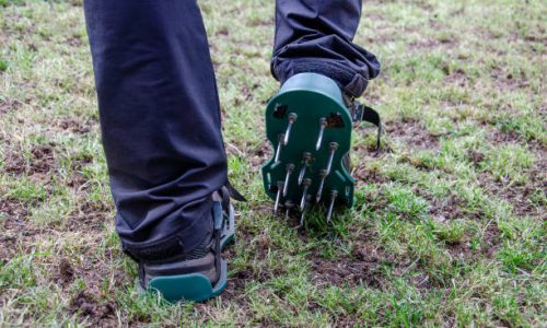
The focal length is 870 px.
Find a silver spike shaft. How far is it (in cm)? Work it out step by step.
Pixel: (321, 132)
Endpoints: (316, 150), (324, 118)
Size in pixels = √((324 − 316)² + (150 − 118)²) = 33 px
Real size ≈ 4.7 cm
Depth = focal length × real size / size in pixels = 870 × 4.7 / 33 = 123.9 cm
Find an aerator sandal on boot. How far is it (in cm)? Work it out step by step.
Pixel: (312, 144)
Endpoints: (302, 224), (319, 74)
Size in pixels = √((319 − 302)² + (224 − 74)²) = 151 px
Real size ≈ 22.4 cm
Depth = focal length × real size / size in pixels = 870 × 22.4 / 151 = 129.1 cm
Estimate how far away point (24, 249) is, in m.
1.316
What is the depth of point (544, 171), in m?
1.620
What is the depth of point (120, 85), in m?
1.116
